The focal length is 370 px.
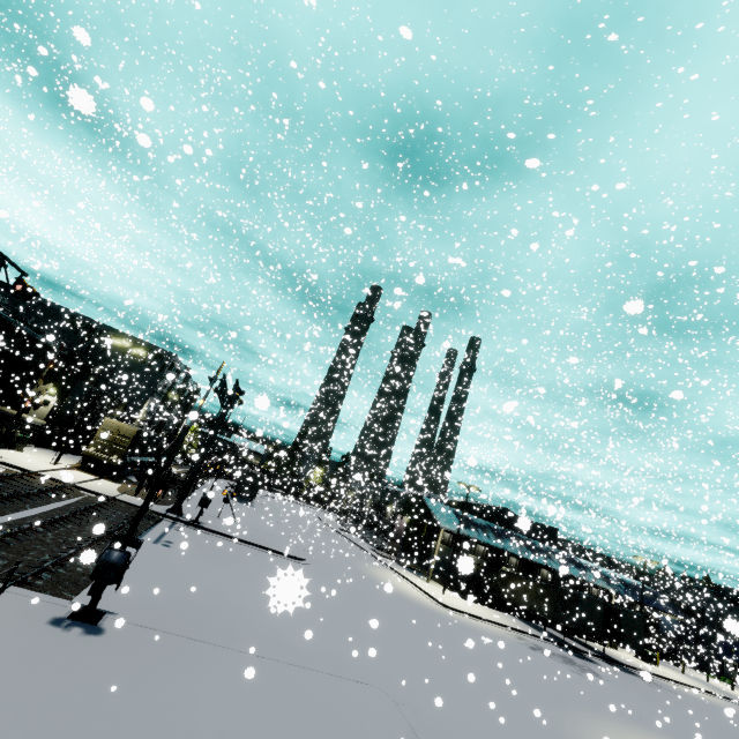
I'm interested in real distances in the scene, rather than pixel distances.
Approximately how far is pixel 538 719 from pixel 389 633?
262 inches

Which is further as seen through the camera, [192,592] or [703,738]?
[703,738]

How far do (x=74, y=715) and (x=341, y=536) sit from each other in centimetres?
4800

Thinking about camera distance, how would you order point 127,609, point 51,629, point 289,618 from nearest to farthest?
point 51,629 < point 127,609 < point 289,618

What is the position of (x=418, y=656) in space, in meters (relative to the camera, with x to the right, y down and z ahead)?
(2.15, 12.57, 16.19)

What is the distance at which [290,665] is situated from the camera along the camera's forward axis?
10.7m

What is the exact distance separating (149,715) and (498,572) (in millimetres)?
40049

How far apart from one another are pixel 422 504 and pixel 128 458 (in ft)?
100

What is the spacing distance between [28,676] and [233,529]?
21525mm

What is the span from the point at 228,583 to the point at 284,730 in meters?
9.66

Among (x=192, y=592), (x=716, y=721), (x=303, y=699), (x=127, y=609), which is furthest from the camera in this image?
(x=716, y=721)

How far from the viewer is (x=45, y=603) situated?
927 cm

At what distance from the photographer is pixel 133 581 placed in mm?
13031

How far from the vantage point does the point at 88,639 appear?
8.50 m

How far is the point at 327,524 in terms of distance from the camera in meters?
58.8

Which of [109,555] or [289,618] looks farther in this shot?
[289,618]

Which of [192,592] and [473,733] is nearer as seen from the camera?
[473,733]

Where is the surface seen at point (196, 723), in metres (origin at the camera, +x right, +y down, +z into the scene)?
(-3.36, 6.89, 7.19)

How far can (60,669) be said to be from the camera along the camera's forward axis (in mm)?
7273

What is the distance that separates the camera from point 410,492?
50656 millimetres

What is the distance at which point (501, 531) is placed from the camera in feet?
148

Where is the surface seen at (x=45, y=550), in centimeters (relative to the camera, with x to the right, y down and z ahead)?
(-1106, 617, 1262)

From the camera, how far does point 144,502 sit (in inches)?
402
